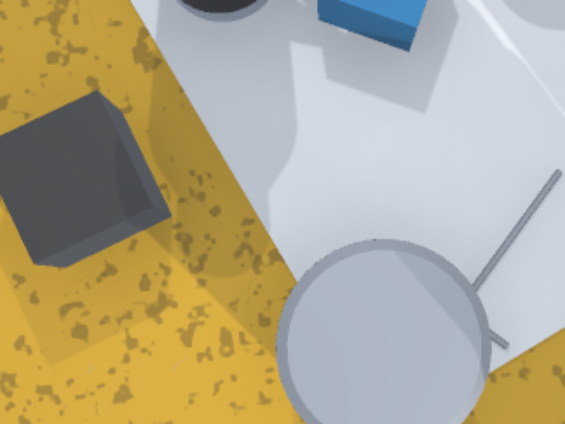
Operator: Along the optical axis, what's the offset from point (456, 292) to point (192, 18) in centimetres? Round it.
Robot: 12
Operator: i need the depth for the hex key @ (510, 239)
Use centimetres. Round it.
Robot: 46
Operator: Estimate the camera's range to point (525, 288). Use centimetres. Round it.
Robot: 47
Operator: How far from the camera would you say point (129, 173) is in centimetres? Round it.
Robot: 43
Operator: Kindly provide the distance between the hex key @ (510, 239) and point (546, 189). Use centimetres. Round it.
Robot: 3
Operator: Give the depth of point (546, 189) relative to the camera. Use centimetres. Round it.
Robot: 47
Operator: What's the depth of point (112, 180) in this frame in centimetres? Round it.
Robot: 43
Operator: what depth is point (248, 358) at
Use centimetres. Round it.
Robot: 47
